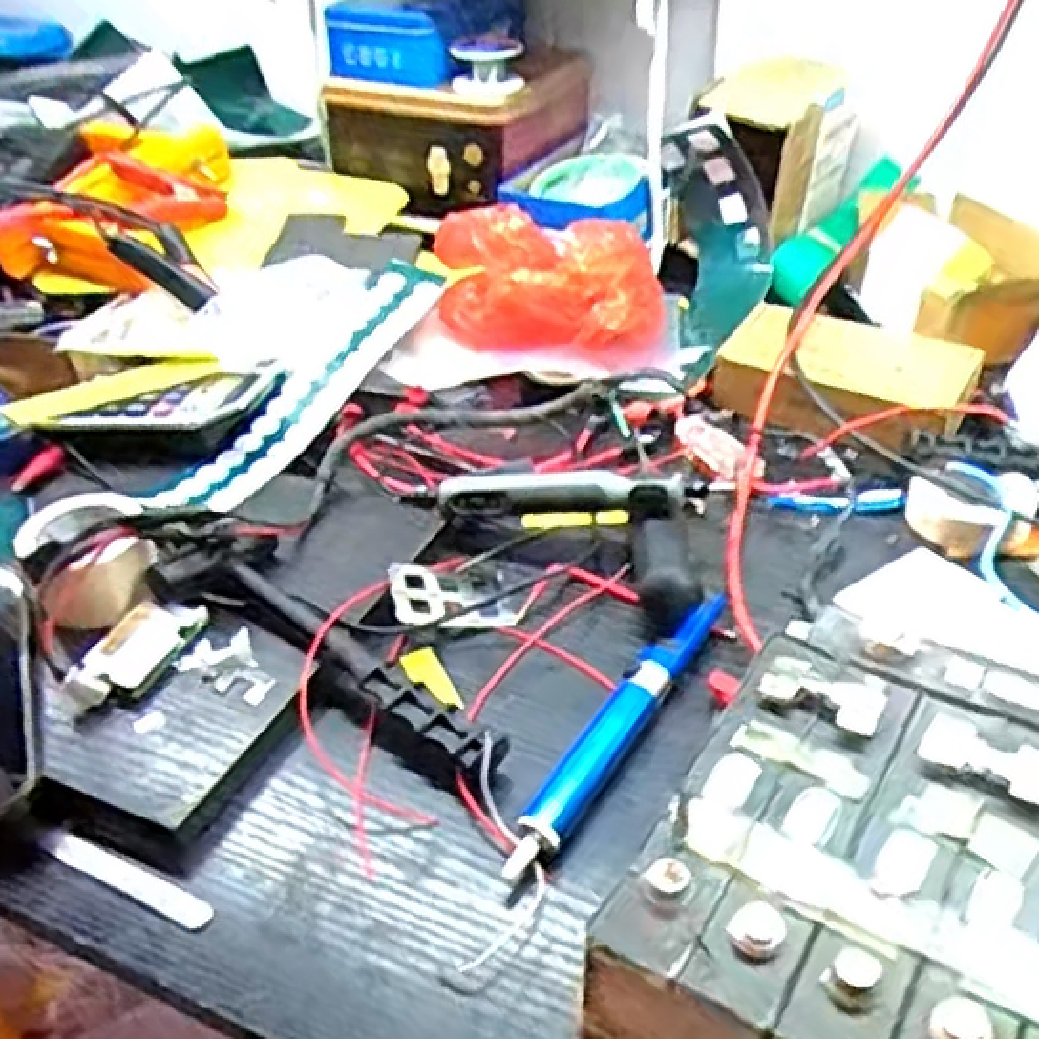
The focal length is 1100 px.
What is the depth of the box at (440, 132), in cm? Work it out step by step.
Endpoints: (328, 154), (589, 115)
Real span ≈ 22.4 cm
Span in pixels = √((589 − 328)² + (154 − 115)²) = 264 px
Depth = focal length × real span / span in pixels = 1100 × 22.4 / 264 = 93.3 cm
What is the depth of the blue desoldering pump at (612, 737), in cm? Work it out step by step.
Endpoints: (714, 593), (507, 882)
Real span ≈ 16.2 cm
Span in pixels = √((714 − 507)² + (882 − 593)²) = 355 px
Depth = focal length × real span / span in pixels = 1100 × 16.2 / 355 = 50.2 cm
